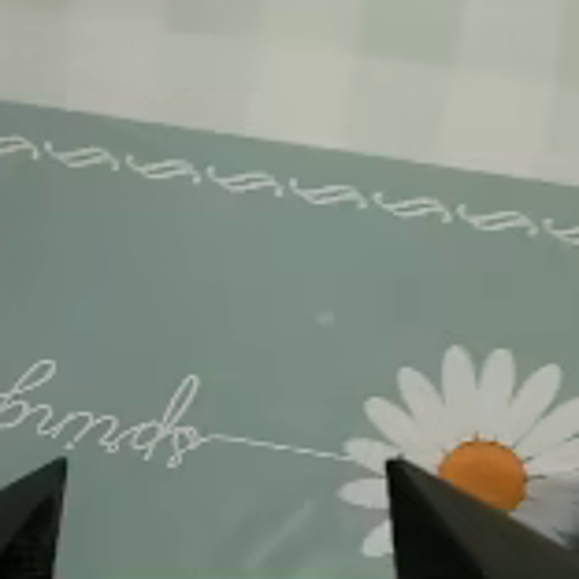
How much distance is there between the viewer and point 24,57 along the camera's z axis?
0.357m

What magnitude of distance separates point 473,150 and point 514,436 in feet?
0.406

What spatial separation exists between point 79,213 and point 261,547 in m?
0.170

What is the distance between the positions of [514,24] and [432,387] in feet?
0.504

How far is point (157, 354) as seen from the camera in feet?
1.222

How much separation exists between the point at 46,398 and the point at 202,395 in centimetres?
7.1

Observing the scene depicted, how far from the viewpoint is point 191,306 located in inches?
14.59

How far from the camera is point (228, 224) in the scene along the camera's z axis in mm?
367

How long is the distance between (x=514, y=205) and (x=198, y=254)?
0.440 ft

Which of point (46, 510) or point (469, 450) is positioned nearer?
point (46, 510)

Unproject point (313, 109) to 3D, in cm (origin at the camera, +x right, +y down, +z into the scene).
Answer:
(1.0, -7.5, 36.2)

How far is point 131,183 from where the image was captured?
364mm

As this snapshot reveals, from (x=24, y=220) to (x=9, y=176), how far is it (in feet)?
0.066

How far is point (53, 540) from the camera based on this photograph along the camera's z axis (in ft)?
0.585

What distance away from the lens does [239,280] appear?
1.213ft

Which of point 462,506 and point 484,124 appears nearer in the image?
point 462,506

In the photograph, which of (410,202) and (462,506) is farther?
(410,202)

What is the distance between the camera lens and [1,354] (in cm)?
37.2

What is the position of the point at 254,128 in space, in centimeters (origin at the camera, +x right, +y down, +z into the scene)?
(-1.5, -6.8, 36.2)

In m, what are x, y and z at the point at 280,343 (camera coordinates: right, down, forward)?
(-0.004, 0.024, 0.373)

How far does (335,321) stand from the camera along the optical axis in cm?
37.2
